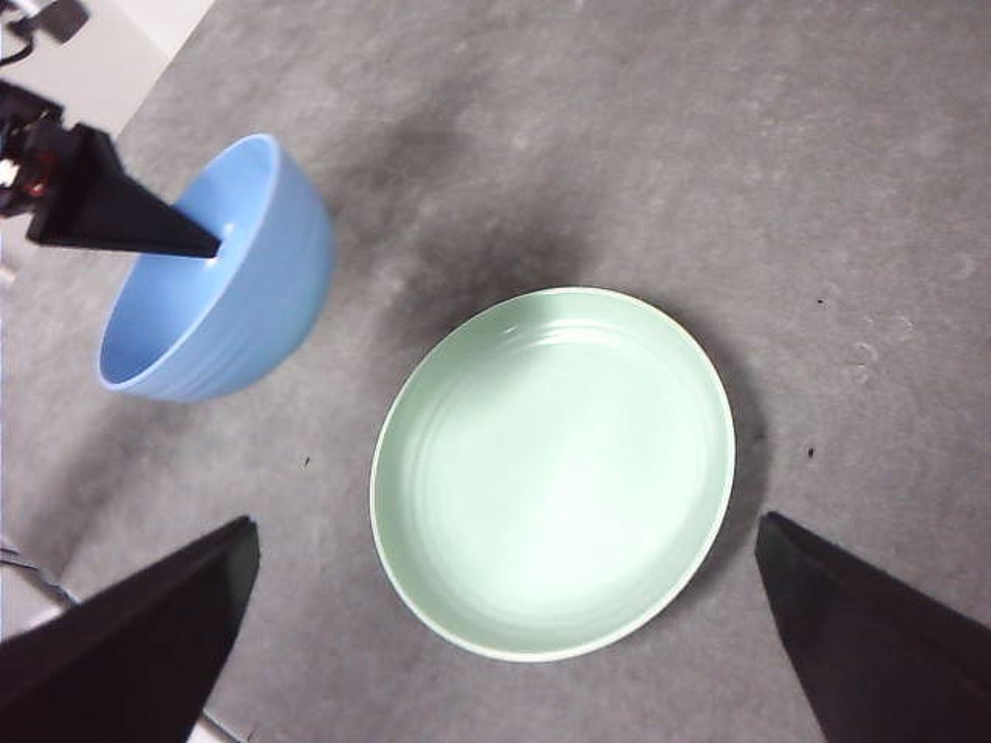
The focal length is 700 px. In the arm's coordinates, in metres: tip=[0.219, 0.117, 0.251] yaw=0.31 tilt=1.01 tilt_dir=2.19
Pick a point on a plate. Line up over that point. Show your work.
Plate: at (552, 472)
Going straight down, the gripper lands at: (745, 703)
Gap right in the picture ≈ -0.077 m
Gap up in the picture ≈ 0.113 m
Picture right, in the arm's axes = (cos(yaw), sin(yaw)) = (cos(0.31), sin(0.31)) = (0.952, 0.305)
Picture up, in the arm's axes = (-sin(yaw), cos(yaw)) = (-0.305, 0.952)
Move = gap right × picture right + gap up × picture up = -0.077 × (0.952, 0.305) + 0.113 × (-0.305, 0.952) = (-0.108, 0.084) m
Goal = tip + move = (0.219, 0.117) + (-0.108, 0.084) = (0.111, 0.201) m
Distance to move = √((-0.108)² + 0.084²) = 0.137 m
Lined up already (within 0.02 m)? 0.137 ≥ 0.02, so no
